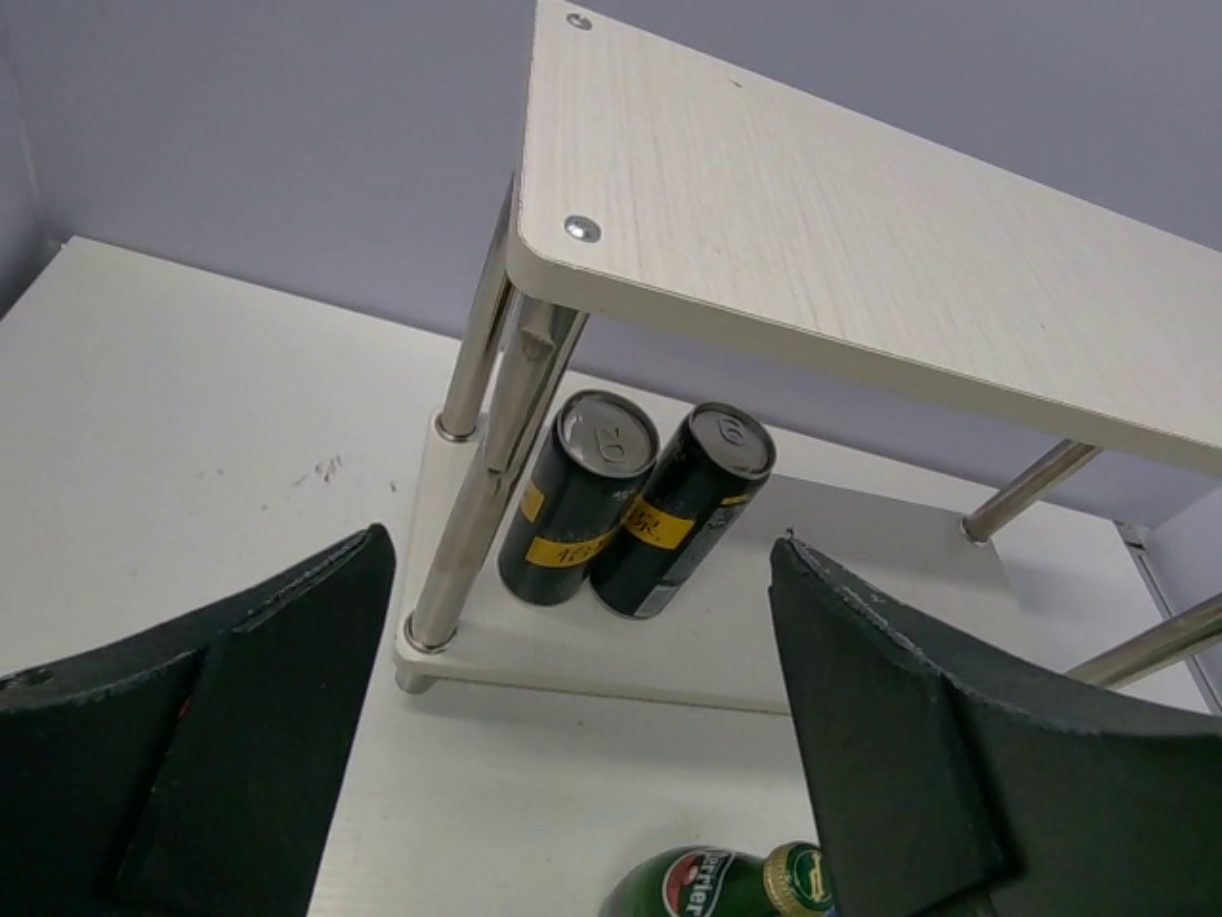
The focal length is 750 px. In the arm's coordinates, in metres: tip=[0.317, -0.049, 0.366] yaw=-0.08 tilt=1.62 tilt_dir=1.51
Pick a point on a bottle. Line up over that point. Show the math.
Bottle: pixel (690, 879)
Spot straight below the gripper: (366, 910)
Error right in the image ≈ 0.137 m
Error up in the image ≈ 0.004 m
Image right, in the arm's axes = (cos(yaw), sin(yaw)) = (cos(-0.08), sin(-0.08)) = (0.997, -0.080)
Image up, in the arm's axes = (-sin(yaw), cos(yaw)) = (0.080, 0.997)
Move = error right × image right + error up × image up = 0.137 × (0.997, -0.080) + 0.004 × (0.080, 0.997) = (0.137, -0.007) m
Goal = tip + move = (0.317, -0.049) + (0.137, -0.007) = (0.454, -0.056) m
Distance to move = √(0.137² + (-0.007)²) = 0.137 m
Lined up already (within 0.02 m)? 0.137 ≥ 0.02, so no
